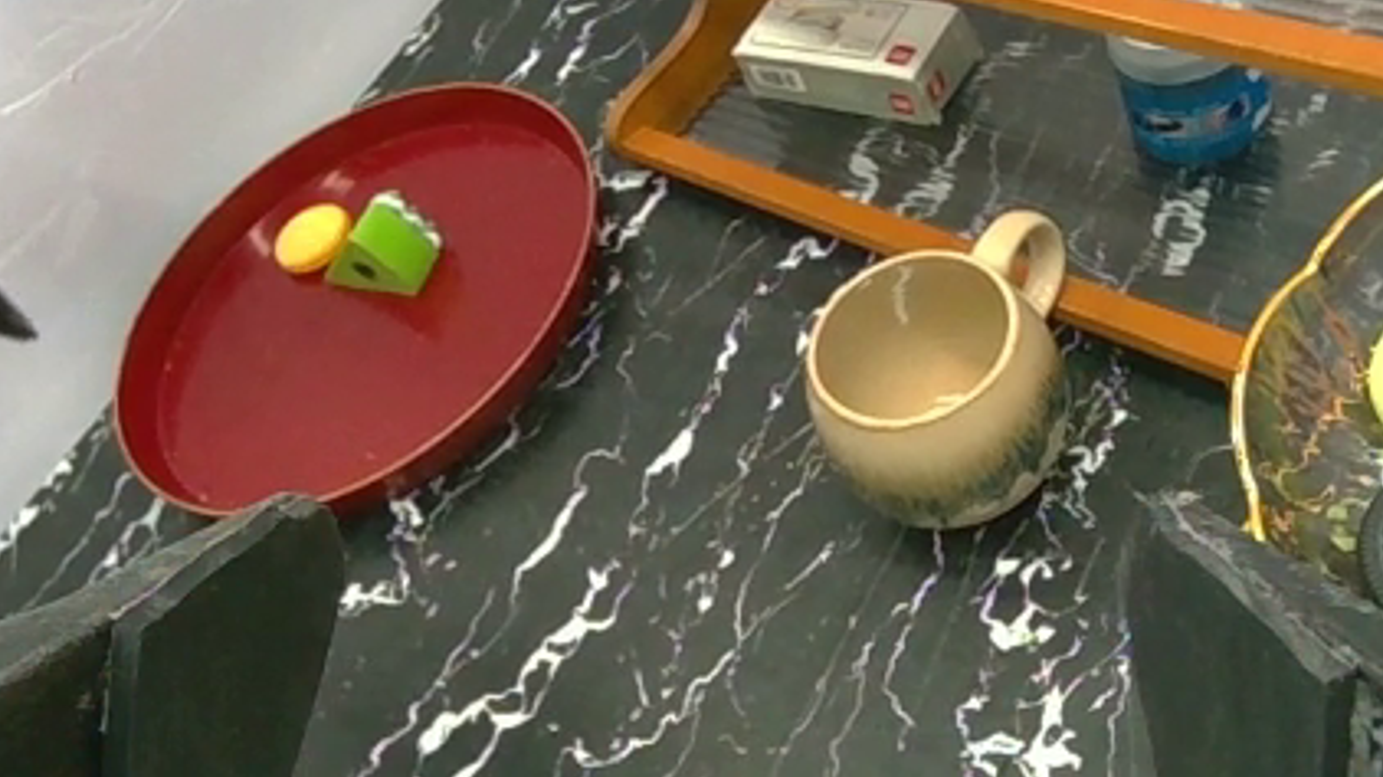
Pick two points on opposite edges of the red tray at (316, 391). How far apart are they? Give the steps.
True size: about 30.2 cm
Edge pixels: (152, 485), (575, 132)
Size in pixels = sqrt((575 - 152)^2 + (485 - 132)^2) = 551 px
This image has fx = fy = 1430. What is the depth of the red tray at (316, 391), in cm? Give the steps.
Depth = focal length * true size / size in pixels = 1430 * 30.2 / 551 = 78.4 cm
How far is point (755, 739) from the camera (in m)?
0.56
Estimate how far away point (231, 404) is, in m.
0.79
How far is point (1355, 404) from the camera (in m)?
0.30
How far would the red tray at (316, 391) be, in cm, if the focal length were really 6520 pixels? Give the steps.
Depth = focal length * true size / size in pixels = 6520 * 30.2 / 551 = 357.4 cm
